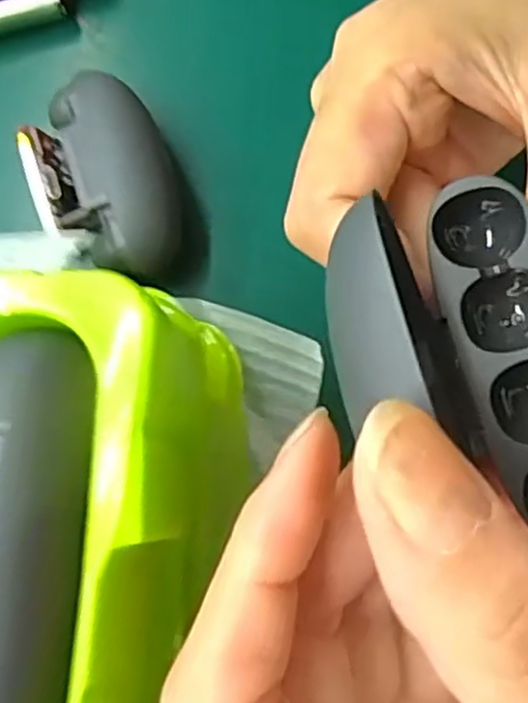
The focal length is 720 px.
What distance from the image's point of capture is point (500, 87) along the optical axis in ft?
0.469

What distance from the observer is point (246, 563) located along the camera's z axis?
12.1cm

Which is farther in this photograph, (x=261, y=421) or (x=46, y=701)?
(x=261, y=421)

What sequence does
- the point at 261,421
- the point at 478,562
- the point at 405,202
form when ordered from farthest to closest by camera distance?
the point at 261,421, the point at 405,202, the point at 478,562

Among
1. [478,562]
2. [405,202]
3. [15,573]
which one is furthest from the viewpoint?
[405,202]

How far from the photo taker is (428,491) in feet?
0.318

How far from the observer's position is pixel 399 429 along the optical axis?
98 mm

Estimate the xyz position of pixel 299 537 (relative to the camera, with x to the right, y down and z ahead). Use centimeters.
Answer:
(0.6, 2.8, 12.2)

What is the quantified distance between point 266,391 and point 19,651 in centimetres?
8.8

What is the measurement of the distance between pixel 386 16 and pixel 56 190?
0.110 meters

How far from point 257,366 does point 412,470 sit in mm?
97

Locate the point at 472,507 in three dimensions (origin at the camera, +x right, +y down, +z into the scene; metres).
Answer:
(0.028, 0.020, 0.099)

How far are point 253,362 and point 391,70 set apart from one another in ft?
0.279

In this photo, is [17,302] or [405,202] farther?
[405,202]

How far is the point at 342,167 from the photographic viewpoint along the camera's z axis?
0.449 feet

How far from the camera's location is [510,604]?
0.096 metres

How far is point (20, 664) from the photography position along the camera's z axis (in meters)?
0.121

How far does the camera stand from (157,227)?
0.204 m

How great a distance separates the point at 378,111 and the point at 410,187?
0.072ft

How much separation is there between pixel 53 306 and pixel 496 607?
8.5 cm

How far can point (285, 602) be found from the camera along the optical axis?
0.402ft

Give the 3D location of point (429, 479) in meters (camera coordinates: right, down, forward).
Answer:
(0.022, 0.016, 0.097)
